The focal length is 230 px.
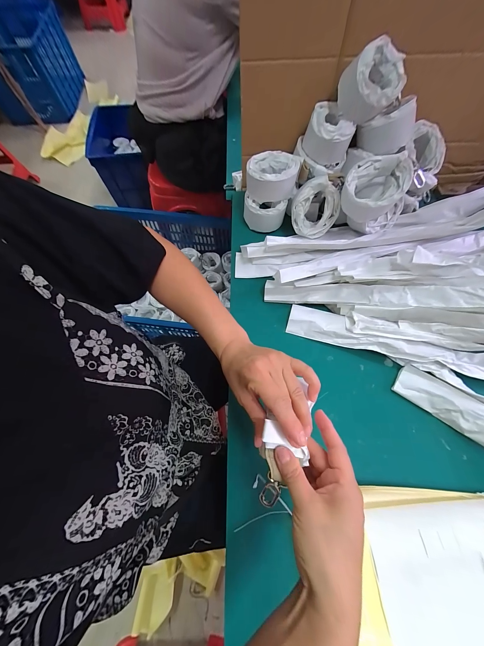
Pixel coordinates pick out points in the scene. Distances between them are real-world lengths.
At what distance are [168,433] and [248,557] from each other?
0.626ft

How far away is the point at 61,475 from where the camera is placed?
0.355 m

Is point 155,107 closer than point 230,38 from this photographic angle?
No

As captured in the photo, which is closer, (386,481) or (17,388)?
(386,481)

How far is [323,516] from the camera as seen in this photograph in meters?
0.191

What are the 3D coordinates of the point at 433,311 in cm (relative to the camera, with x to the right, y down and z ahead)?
(30.0, -1.9, 35.8)

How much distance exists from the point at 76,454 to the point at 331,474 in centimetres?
39.5

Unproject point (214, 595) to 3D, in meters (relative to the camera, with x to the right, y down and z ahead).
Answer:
(-0.098, 0.975, 0.817)

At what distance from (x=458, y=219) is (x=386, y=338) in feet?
1.091

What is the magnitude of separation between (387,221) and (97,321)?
1.747 ft

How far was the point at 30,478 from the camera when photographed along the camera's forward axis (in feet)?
1.106

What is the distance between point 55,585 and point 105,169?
165.9 centimetres

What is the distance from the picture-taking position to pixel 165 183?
91.9 cm

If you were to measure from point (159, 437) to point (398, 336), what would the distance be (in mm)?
385

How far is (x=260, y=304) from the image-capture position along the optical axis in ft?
1.422

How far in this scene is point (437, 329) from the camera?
1.206ft

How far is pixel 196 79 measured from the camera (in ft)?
2.022

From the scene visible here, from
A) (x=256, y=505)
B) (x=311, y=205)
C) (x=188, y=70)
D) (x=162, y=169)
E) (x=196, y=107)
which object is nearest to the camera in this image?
(x=256, y=505)

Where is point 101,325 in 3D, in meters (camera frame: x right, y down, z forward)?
(-0.128, 0.003, 0.208)

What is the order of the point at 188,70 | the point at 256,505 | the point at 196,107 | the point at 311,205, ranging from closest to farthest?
the point at 256,505, the point at 311,205, the point at 188,70, the point at 196,107

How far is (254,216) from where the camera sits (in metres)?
0.457

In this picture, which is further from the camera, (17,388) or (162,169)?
(162,169)

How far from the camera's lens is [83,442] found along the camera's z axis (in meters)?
0.382
